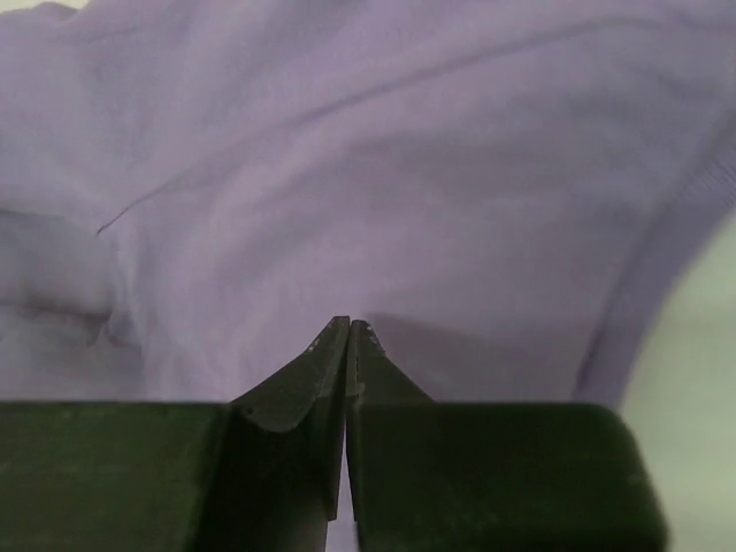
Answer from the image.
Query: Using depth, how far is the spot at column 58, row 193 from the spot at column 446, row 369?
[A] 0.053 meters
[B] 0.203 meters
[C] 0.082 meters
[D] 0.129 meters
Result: B
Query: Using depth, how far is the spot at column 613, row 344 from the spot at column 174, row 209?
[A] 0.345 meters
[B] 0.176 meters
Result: B
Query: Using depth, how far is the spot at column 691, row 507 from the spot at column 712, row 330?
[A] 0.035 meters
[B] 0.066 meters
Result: B
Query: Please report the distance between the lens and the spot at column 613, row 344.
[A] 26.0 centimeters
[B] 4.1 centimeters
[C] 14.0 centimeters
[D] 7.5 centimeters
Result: C
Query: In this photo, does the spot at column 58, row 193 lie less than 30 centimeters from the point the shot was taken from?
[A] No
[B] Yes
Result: B
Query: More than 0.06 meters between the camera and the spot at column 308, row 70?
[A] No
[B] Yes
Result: B
